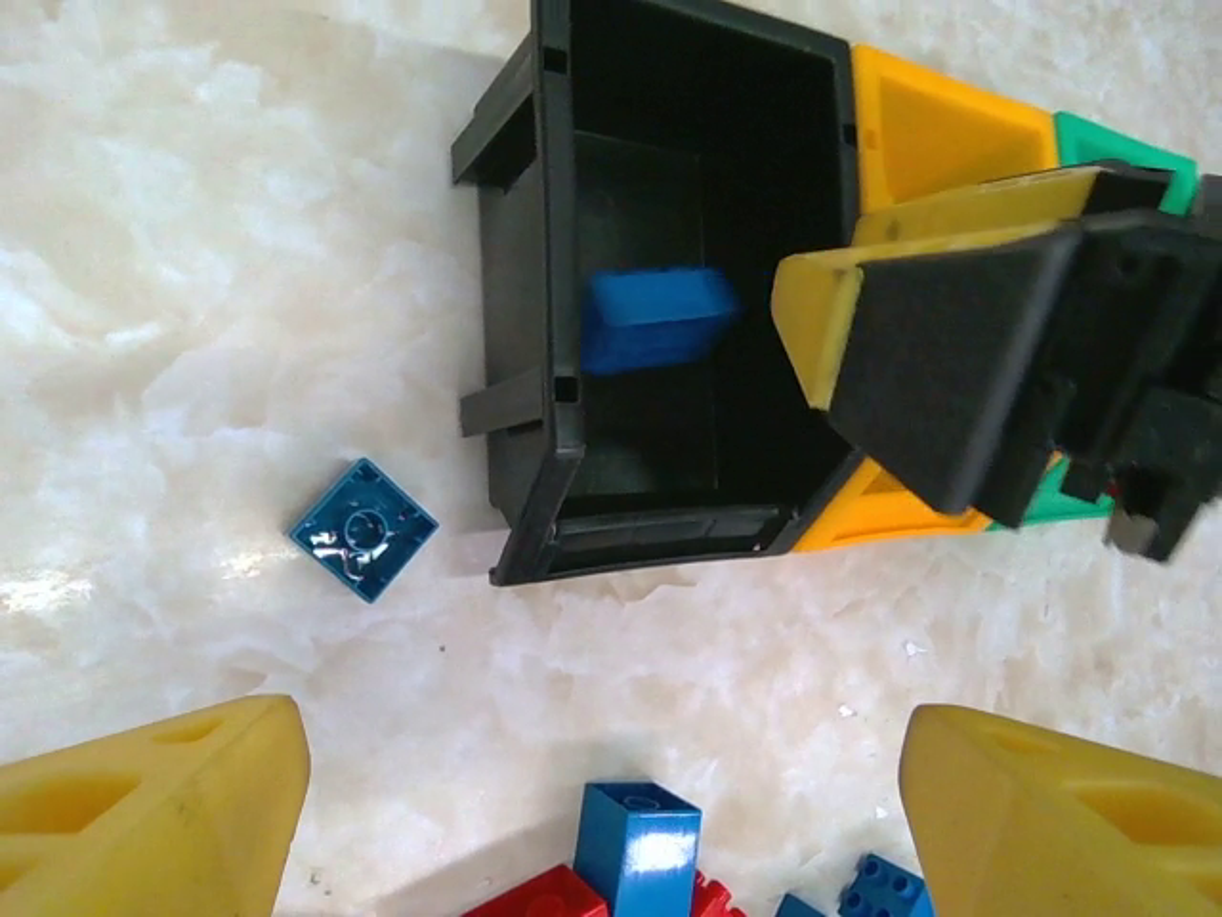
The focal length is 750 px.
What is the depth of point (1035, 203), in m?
0.193
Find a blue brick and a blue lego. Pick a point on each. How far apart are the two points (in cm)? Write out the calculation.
Blue brick: pixel (646, 319), depth ≈ 24.4 cm
Blue lego: pixel (367, 526), depth ≈ 23.1 cm
Gap across the image ≈ 10.9 cm
Depth gap = 24.4 - 23.1 = 1.3 cm
Total distance = √(gap across the image² + depth gap²) = √(10.9² + 1.3²) = 11.0 cm
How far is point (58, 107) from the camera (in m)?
0.213
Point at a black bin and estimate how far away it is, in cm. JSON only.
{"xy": [652, 134], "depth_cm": 29.7}
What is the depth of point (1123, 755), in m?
0.076
